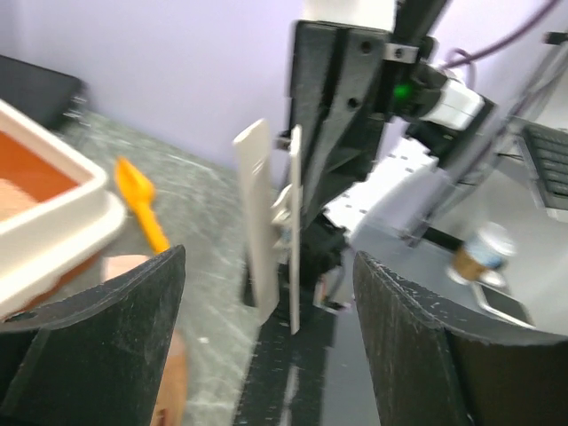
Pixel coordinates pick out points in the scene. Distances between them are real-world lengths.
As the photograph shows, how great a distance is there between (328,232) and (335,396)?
0.24 meters

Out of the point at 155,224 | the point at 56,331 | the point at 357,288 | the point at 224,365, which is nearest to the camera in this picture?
the point at 56,331

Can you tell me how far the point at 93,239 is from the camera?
1.397 feet

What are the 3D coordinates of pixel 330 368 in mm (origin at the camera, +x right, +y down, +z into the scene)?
(74, 237, 534)

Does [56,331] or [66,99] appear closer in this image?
[56,331]

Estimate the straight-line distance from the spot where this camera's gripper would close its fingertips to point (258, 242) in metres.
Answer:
0.03

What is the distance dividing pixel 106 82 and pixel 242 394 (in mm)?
729

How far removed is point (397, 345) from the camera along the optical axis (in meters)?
0.09

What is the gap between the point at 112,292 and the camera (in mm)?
94

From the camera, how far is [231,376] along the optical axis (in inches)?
18.71

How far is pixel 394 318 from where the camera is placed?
95 mm

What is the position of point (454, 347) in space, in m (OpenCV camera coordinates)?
(0.031, 0.024, 0.062)

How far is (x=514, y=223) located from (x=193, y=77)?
0.88 meters

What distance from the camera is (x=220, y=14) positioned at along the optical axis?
666 millimetres

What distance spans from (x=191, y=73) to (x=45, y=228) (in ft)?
1.62

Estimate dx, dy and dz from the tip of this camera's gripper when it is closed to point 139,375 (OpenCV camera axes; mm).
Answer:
(-37, 30, -46)

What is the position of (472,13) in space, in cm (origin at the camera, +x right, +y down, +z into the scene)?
(32.7, -34.8, 59.2)

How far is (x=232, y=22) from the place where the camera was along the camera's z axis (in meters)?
0.67

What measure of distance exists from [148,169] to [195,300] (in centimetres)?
33.0

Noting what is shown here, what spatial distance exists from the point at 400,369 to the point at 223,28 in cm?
73.2

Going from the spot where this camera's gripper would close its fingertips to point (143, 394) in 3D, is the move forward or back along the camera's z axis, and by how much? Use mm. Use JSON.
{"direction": "back", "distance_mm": 43}

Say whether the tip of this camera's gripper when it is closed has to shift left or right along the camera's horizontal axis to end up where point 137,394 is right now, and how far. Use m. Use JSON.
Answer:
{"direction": "left", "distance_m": 0.037}

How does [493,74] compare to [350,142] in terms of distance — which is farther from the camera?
[493,74]

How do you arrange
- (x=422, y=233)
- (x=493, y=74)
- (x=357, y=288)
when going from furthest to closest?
1. (x=422, y=233)
2. (x=493, y=74)
3. (x=357, y=288)

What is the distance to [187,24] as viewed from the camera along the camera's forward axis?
68.6cm

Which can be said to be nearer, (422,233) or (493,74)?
(493,74)

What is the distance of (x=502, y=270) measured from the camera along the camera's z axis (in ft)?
3.23
